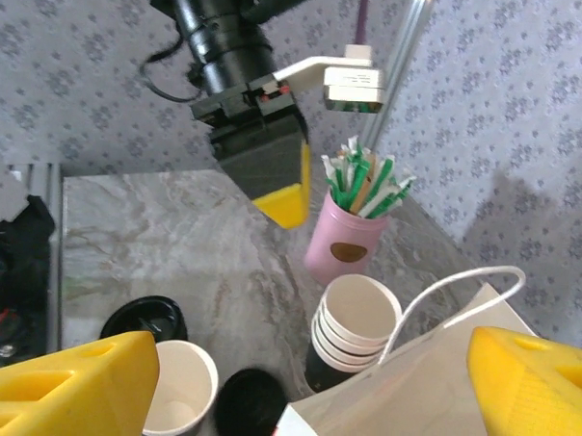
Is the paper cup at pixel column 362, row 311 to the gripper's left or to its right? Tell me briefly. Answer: I'm going with right.
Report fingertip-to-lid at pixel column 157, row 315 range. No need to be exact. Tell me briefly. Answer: approx 411 mm
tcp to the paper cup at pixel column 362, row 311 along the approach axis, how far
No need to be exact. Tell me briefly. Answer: Looks like 292 mm.
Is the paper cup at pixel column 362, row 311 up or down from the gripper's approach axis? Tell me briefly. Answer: Go down.
